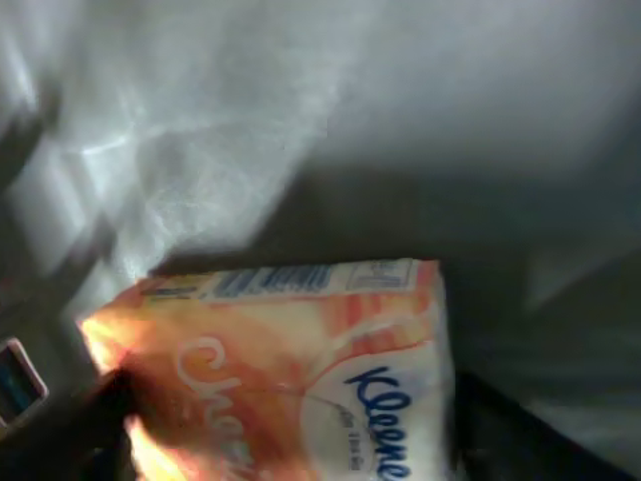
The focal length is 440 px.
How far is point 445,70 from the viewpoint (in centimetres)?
7.7

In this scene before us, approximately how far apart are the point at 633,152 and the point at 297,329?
64 millimetres

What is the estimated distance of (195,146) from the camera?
0.303 feet

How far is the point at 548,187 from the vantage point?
0.267ft

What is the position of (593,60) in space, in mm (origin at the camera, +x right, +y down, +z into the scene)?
(43, -29, 72)

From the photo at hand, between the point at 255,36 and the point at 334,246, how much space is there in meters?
0.045

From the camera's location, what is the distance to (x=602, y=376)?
9.4 centimetres

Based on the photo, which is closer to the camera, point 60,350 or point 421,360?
point 421,360

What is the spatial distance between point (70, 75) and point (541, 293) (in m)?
0.110

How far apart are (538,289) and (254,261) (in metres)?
0.060

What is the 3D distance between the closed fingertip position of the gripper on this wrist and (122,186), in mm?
61

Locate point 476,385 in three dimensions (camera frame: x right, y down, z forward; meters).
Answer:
(0.030, 0.028, 0.086)

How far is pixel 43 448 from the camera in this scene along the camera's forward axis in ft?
0.205

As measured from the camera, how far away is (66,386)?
11.5 centimetres

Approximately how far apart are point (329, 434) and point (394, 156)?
2.12 inches

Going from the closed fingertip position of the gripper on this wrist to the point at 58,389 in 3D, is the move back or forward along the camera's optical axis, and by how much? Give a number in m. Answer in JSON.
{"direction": "forward", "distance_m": 0.019}

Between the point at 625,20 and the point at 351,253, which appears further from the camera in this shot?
the point at 351,253

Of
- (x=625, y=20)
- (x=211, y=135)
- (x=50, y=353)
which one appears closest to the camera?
(x=625, y=20)

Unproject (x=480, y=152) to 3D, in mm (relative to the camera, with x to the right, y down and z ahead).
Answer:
(29, -16, 81)

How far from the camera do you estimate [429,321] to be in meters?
0.074

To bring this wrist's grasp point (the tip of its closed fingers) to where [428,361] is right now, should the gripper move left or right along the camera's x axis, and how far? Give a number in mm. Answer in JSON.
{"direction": "right", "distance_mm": 26}

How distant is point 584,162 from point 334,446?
0.222 feet

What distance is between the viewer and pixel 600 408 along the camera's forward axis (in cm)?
9.7

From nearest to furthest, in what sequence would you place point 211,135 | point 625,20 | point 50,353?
point 625,20 → point 211,135 → point 50,353

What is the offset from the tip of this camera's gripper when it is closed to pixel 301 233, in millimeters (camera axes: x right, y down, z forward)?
(4, -35, 1)

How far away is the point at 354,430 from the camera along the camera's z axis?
7.9 cm

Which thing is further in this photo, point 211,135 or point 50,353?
point 50,353
